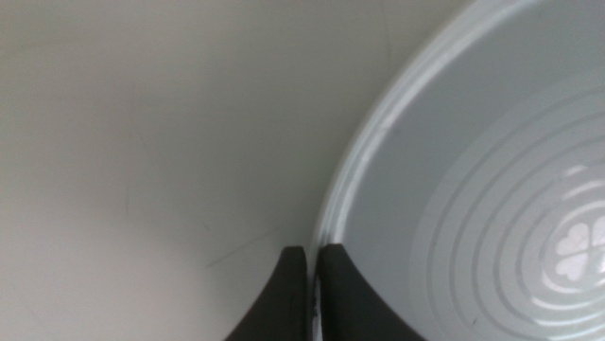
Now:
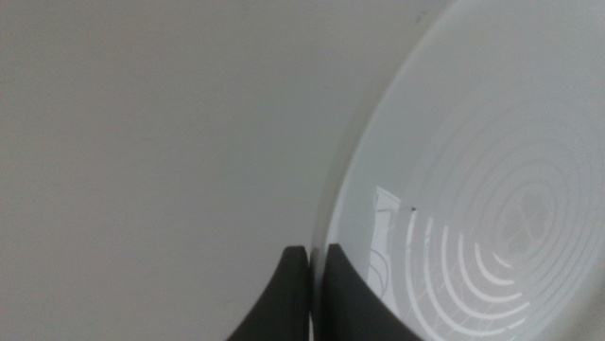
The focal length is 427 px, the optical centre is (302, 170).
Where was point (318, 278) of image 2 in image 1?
on the gripper
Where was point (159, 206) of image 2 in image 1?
out of view
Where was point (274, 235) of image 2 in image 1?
out of view
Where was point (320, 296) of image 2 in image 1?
on the gripper
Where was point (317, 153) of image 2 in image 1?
out of view
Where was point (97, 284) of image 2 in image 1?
out of view
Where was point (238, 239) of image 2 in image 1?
out of view
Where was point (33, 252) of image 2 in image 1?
out of view
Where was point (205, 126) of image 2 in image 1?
out of view
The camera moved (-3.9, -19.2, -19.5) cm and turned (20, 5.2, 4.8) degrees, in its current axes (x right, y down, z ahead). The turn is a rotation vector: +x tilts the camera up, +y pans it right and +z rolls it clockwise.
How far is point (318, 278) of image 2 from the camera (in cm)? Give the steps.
Same point in image 1: it moves with the camera, so can't triangulate
Depth ≈ 10.9 cm
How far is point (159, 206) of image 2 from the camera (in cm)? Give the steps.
Same point in image 1: out of view, so can't triangulate
Depth ≈ 26.2 cm
